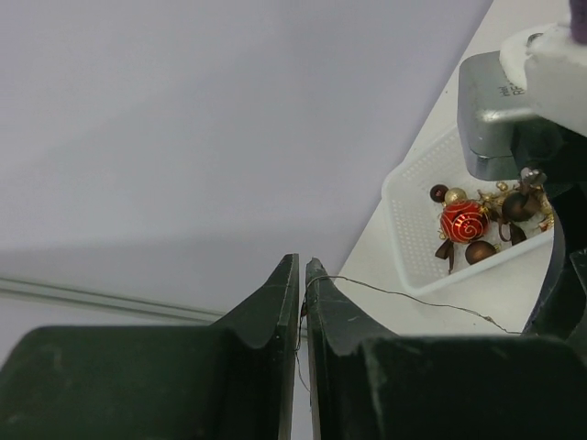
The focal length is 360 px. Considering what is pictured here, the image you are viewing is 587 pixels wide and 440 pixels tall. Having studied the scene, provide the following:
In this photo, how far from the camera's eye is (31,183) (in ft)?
2.01

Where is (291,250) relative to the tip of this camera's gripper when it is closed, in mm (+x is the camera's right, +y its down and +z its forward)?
(-18, 53, 718)

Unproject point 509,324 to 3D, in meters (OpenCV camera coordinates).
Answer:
(0.327, 0.162, 0.549)

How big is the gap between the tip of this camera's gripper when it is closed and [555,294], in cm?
12.4

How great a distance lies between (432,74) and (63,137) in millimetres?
751

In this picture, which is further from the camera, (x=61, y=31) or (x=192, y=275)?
(x=192, y=275)

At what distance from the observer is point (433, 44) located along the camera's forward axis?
76.9cm

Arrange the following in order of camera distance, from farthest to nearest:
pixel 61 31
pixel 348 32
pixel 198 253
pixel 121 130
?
1. pixel 198 253
2. pixel 348 32
3. pixel 121 130
4. pixel 61 31

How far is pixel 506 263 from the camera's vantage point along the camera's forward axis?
0.58 metres

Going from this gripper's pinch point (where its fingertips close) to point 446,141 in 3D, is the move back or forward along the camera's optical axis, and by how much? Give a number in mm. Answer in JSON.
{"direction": "forward", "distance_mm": 494}

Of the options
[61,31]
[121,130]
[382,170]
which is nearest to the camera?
[61,31]

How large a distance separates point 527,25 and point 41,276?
1045mm

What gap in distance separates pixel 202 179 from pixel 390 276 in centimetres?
45.1

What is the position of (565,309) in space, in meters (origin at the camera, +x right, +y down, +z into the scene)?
(0.130, 0.043, 0.172)

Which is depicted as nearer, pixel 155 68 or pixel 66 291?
pixel 155 68

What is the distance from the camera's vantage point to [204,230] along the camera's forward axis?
2.511 feet

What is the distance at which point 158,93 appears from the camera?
0.63 meters

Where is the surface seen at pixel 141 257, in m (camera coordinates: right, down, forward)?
(-0.325, 0.076, 0.741)

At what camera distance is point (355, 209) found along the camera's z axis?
882 millimetres

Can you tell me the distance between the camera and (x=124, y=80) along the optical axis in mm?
600

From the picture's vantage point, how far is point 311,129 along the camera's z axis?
75.5 centimetres

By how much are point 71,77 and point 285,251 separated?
1.747ft

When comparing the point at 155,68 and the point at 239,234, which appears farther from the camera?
the point at 239,234

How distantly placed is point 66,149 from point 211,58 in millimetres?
297

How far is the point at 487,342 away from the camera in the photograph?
33 mm

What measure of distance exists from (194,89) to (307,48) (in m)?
0.23

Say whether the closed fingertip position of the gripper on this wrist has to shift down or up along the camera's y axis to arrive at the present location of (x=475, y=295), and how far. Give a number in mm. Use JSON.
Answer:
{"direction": "down", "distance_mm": 109}
